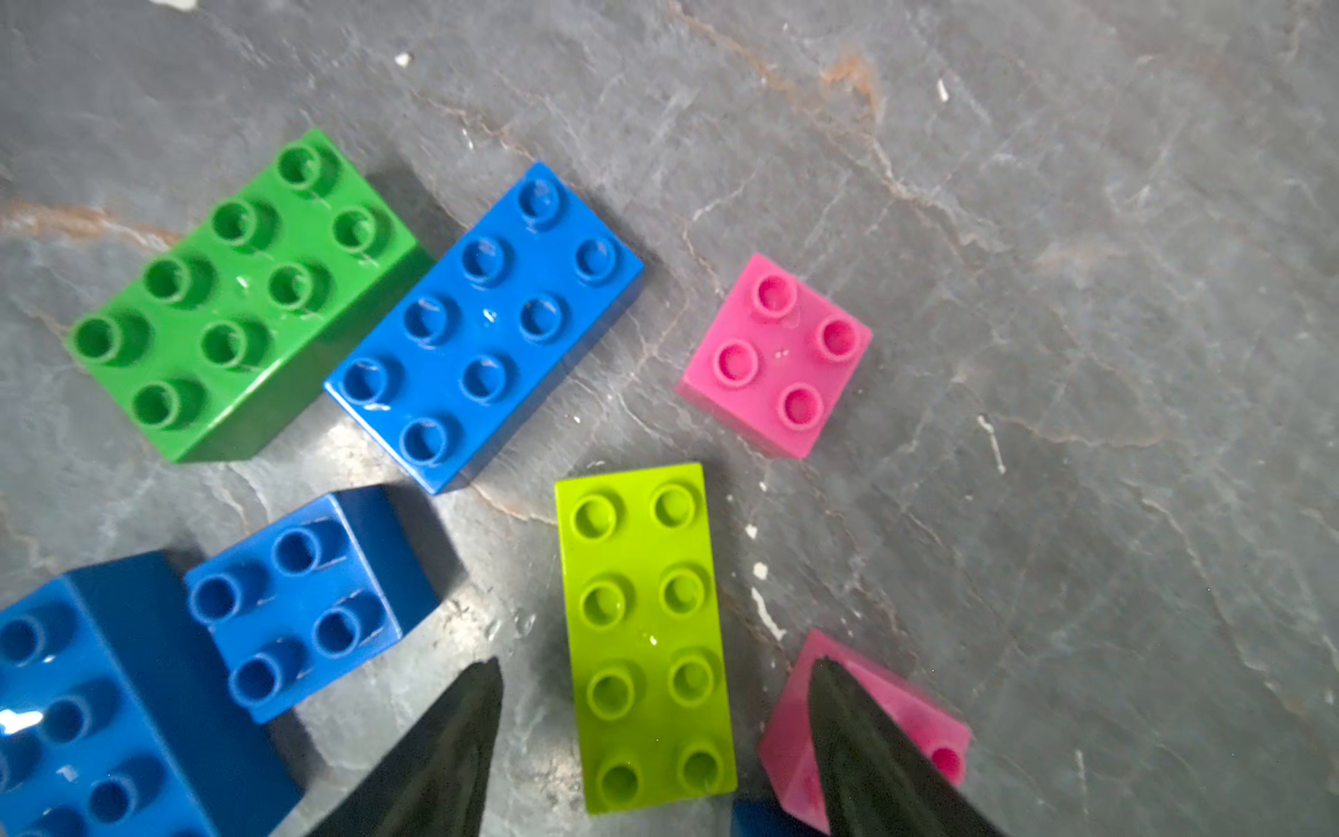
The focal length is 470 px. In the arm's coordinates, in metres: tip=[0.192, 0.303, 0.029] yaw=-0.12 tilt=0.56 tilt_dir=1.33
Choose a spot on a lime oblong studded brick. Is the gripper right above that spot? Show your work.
Lime oblong studded brick: pixel (634, 533)
Where the gripper would land: (660, 681)
Offset right in the picture ~ -0.005 m
Offset up in the picture ~ 0.029 m
Picture right, in the arm's axes = (cos(yaw), sin(yaw)) = (cos(-0.12), sin(-0.12)) = (0.993, -0.120)
Picture up, in the arm's axes = (-sin(yaw), cos(yaw)) = (0.120, 0.993)
Move = offset right * picture right + offset up * picture up = -0.005 * (0.993, -0.120) + 0.029 * (0.120, 0.993) = (-0.001, 0.029) m
New position = tip + move = (0.192, 0.303) + (-0.001, 0.029) = (0.191, 0.332) m
Length of the move = sqrt((-0.001)**2 + 0.029**2) = 0.029 m
Lined up (within 0.02 m)? 0.029 >= 0.02, so no
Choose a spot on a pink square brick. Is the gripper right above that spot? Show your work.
Pink square brick: pixel (778, 356)
Where the gripper would land: (660, 681)
Offset right in the picture ~ 0.026 m
Offset up in the picture ~ 0.064 m
Picture right, in the arm's axes = (cos(yaw), sin(yaw)) = (cos(-0.12), sin(-0.12)) = (0.993, -0.120)
Picture up, in the arm's axes = (-sin(yaw), cos(yaw)) = (0.120, 0.993)
Move = offset right * picture right + offset up * picture up = 0.026 * (0.993, -0.120) + 0.064 * (0.120, 0.993) = (0.033, 0.060) m
New position = tip + move = (0.192, 0.303) + (0.033, 0.060) = (0.225, 0.363) m
Length of the move = sqrt(0.033**2 + 0.060**2) = 0.068 m
Lined up (within 0.02 m)? 0.068 >= 0.02, so no
